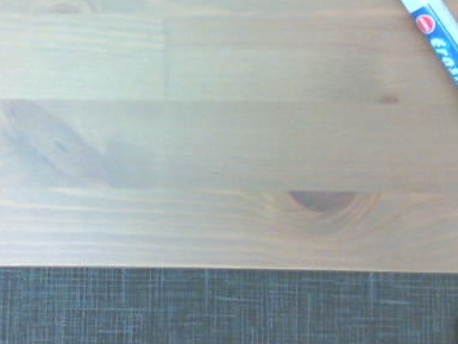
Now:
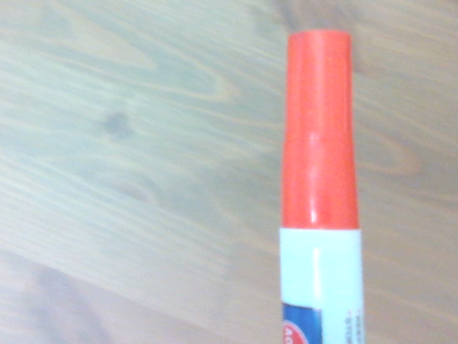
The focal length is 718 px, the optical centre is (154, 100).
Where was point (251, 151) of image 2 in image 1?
out of view
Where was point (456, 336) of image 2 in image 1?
[372, 25]
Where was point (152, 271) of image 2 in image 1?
[107, 68]
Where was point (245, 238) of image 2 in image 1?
[173, 11]
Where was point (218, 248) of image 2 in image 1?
[153, 28]
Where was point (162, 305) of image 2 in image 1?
[124, 93]
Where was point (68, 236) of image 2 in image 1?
[25, 65]
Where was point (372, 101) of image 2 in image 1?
out of view
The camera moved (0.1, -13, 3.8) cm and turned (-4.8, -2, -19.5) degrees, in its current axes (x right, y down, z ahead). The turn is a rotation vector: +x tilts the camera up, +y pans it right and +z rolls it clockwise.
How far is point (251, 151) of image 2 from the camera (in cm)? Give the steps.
Match in image 1: out of view, so can't triangulate
Depth ≈ 32.5 cm
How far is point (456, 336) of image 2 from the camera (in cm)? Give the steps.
Match in image 1: (372, 25)
Lens distortion: small
With the camera's turn undone = (372, 25) rotated by (4.8, 2, 19.5) degrees = (424, 47)
Disparity in y = 47 - 336 = -289 px
Pixels from centre = 47 - 100 = -53 px
Depth = (focal length × move down - pixels from centre × move ahead) / disparity = (718 × (-13) - (-53) × 3.8) / (-289) = (-9334 - (-201.4)) / (-289) = -9132.6 / (-289) = 31.6 cm
